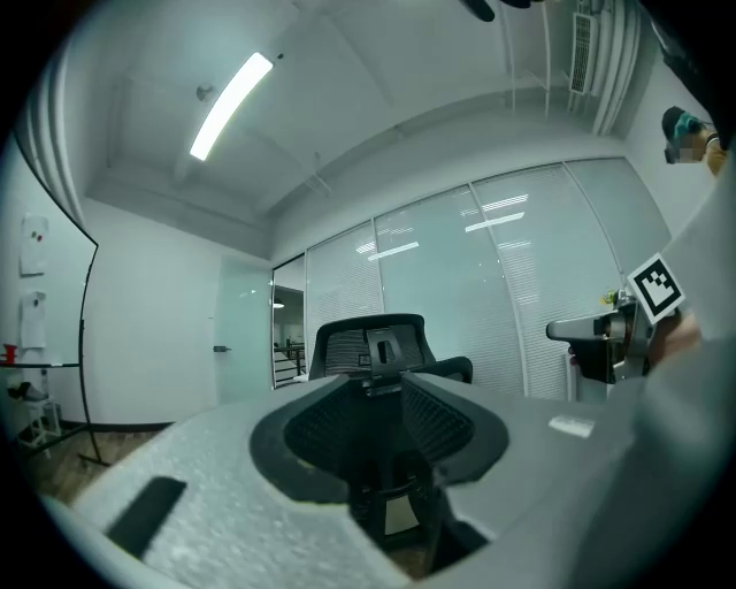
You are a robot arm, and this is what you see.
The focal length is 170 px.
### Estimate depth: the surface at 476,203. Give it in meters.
1.36

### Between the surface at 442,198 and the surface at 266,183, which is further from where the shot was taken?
surface at 266,183

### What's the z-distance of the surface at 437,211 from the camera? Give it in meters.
1.53

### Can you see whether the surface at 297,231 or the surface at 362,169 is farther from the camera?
surface at 297,231

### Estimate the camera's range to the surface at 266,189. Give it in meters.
2.27

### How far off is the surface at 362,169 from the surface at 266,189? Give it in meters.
1.56

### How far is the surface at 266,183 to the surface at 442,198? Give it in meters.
2.52

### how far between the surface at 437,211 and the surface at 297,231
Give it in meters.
2.09

